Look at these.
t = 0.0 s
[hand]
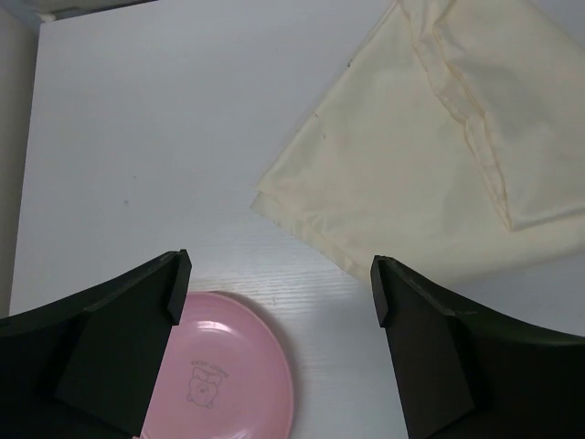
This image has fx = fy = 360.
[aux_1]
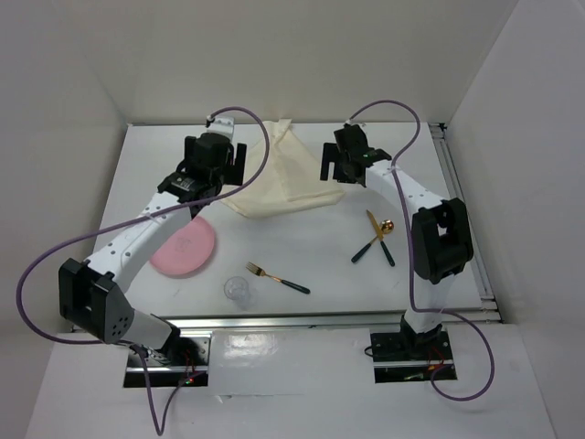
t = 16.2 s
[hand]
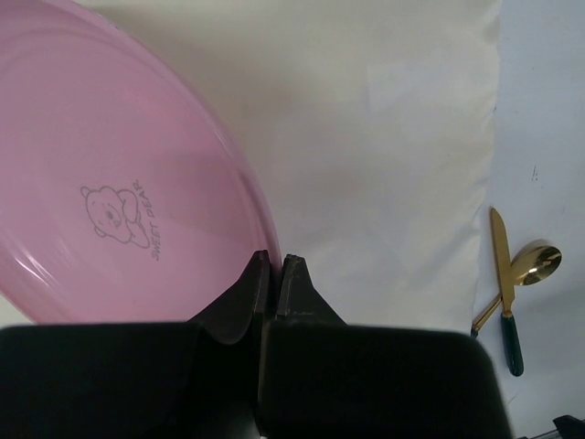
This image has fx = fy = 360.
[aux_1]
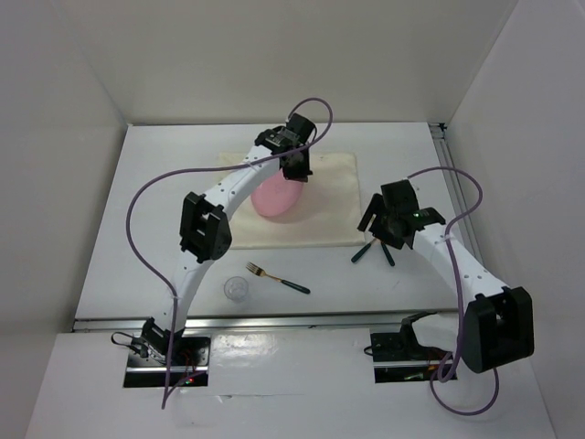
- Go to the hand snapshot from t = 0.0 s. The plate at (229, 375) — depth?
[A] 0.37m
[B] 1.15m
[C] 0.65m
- A
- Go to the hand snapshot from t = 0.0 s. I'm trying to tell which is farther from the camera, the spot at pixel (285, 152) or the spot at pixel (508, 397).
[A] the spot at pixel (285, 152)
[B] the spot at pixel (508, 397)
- A
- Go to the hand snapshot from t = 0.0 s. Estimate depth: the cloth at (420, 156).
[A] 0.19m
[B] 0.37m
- B
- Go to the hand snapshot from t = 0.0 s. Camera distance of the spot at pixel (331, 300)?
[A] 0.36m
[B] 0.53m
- A
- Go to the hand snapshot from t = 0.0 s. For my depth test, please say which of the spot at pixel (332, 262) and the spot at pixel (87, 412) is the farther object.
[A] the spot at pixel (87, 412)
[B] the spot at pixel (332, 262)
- B
